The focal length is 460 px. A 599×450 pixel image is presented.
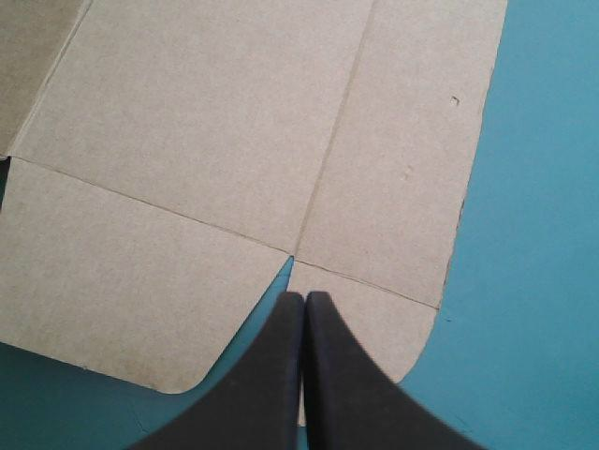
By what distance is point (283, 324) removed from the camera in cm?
9.8

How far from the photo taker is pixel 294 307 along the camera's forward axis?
0.108m

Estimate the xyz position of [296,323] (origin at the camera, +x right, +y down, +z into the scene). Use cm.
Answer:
(-0.1, 2.6, 9.9)

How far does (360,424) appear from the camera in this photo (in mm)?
65

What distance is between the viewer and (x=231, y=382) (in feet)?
0.253

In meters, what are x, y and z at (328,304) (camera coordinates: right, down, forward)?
(0.007, 0.024, 0.108)

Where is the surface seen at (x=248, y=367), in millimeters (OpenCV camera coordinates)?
(-9, 29, 82)

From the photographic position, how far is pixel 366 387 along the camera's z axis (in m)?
0.077

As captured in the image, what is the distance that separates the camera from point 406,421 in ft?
0.219

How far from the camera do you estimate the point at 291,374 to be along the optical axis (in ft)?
0.266

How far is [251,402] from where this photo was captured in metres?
0.071

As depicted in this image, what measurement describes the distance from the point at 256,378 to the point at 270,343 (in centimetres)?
1.3

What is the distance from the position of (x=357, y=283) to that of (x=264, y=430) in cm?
18.8

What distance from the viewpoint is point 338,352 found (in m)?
0.088
